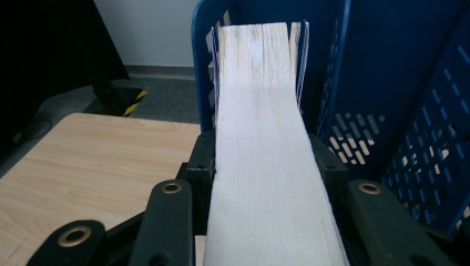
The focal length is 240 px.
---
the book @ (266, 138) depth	9.0cm
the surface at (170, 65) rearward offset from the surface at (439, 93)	147.3cm
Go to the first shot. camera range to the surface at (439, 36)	18.1cm
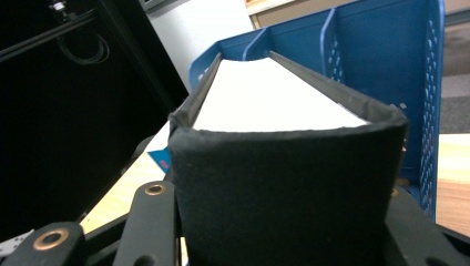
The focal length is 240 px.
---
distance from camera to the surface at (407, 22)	24.4cm
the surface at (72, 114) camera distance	140.9cm
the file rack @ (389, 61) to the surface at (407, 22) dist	4.3cm
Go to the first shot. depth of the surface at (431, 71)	19.5cm
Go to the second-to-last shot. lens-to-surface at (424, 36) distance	18.4cm
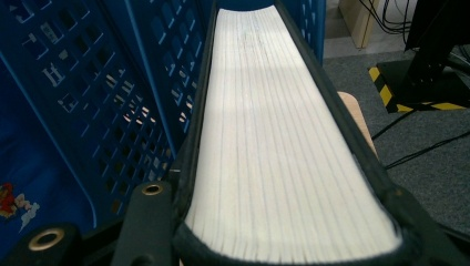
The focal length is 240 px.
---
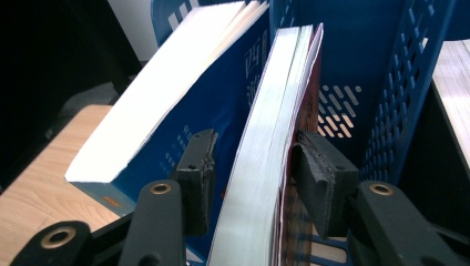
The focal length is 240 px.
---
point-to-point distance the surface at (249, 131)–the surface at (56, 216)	45.0cm
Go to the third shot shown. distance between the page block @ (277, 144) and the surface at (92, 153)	16.4cm
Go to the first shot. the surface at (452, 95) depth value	16.5cm
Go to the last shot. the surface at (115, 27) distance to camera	135.8cm
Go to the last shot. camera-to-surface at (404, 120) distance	15.6cm
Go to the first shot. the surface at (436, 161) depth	17.6cm
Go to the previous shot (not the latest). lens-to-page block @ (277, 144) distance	8.2cm
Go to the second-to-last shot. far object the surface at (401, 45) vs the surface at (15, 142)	The surface at (401, 45)
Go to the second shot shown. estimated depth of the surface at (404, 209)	6.9cm
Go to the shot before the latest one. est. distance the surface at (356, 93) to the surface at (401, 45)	49.6cm
